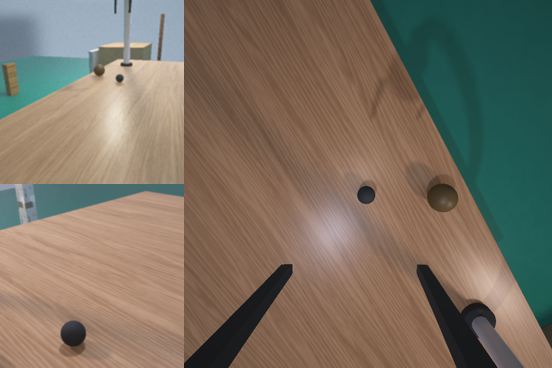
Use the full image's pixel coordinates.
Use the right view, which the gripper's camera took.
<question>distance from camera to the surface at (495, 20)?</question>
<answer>Relative to the camera, the surface at (495, 20) sits at a depth of 0.964m.</answer>
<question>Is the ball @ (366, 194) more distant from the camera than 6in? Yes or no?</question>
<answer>yes</answer>
